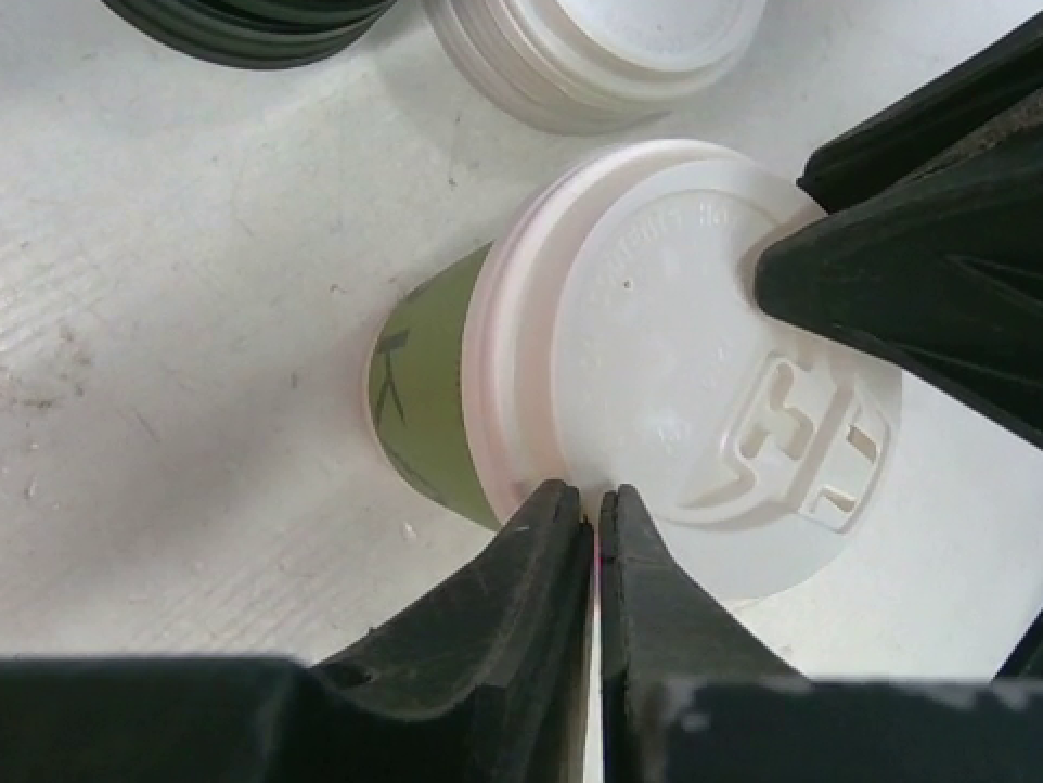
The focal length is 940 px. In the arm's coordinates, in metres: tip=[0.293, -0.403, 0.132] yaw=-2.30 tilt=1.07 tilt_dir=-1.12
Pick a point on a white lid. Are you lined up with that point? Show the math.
White lid: pixel (720, 411)
Going straight down, the gripper lands at: (352, 479)
Error right in the image ≈ 0.026 m
Error up in the image ≈ 0.015 m
Image right, in the arm's axes = (cos(yaw), sin(yaw)) = (cos(-2.30), sin(-2.30)) = (-0.666, -0.746)
Image up, in the arm's axes = (-sin(yaw), cos(yaw)) = (0.746, -0.666)
Move = error right × image right + error up × image up = 0.026 × (-0.666, -0.746) + 0.015 × (0.746, -0.666) = (-0.006, -0.029) m
Target = tip + move = (0.293, -0.403) + (-0.006, -0.029) = (0.287, -0.432) m
Distance to move = √((-0.006)² + (-0.029)²) = 0.030 m
Lined up (within 0.02 m)? 0.030 ≥ 0.02, so no
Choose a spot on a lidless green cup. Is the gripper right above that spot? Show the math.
Lidless green cup: pixel (415, 367)
Going straight down, the gripper lands at: (352, 479)
Error right in the image ≈ -0.003 m
Error up in the image ≈ 0.026 m
Image right, in the arm's axes = (cos(yaw), sin(yaw)) = (cos(-2.30), sin(-2.30)) = (-0.666, -0.746)
Image up, in the arm's axes = (-sin(yaw), cos(yaw)) = (0.746, -0.666)
Move = error right × image right + error up × image up = -0.003 × (-0.666, -0.746) + 0.026 × (0.746, -0.666) = (0.021, -0.015) m
Target = tip + move = (0.293, -0.403) + (0.021, -0.015) = (0.314, -0.418) m
Distance to move = √(0.021² + (-0.015)²) = 0.026 m
Lined up (within 0.02 m)? 0.026 ≥ 0.02, so no
